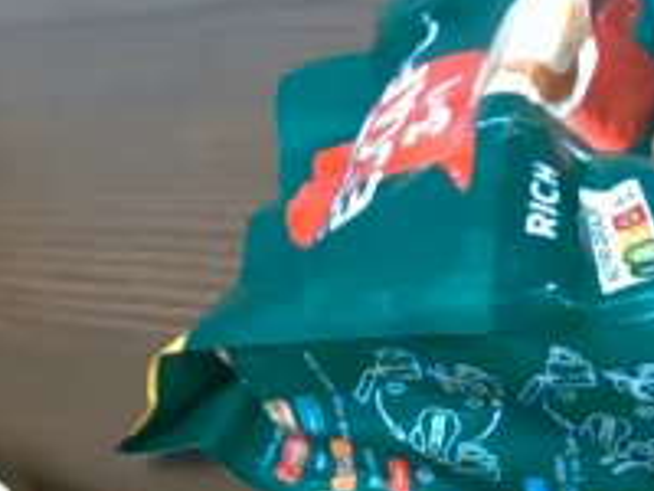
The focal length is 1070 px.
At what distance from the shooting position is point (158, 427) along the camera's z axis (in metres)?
0.292

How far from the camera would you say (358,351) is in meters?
0.254

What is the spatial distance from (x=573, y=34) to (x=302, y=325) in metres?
0.114

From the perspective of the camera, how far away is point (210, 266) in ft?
1.280

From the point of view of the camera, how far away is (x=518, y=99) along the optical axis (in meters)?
0.272

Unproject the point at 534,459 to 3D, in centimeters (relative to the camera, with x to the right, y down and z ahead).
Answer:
(5.2, 5.4, 25.9)

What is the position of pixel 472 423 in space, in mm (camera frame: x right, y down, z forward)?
(36, 44, 259)

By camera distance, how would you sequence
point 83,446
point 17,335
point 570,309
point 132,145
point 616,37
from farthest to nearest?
point 132,145 → point 17,335 → point 83,446 → point 616,37 → point 570,309

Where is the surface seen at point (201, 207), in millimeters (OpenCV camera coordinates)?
(-48, -14, 423)

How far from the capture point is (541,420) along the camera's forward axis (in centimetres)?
25.0

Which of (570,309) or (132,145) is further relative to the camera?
(132,145)

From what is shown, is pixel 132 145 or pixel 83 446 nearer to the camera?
pixel 83 446

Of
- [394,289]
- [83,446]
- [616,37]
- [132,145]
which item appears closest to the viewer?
[394,289]

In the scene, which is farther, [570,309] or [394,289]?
[394,289]

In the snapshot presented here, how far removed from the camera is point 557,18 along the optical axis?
11.76 inches

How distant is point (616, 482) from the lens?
0.256 meters

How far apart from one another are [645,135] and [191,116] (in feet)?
0.779

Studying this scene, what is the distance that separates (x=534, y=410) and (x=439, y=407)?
24 millimetres

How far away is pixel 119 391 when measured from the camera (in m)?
0.346

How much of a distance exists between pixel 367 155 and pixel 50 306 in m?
0.141

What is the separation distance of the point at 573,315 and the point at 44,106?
1.145 ft

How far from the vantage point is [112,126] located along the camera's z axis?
0.487 metres

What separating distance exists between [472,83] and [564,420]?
0.103 metres
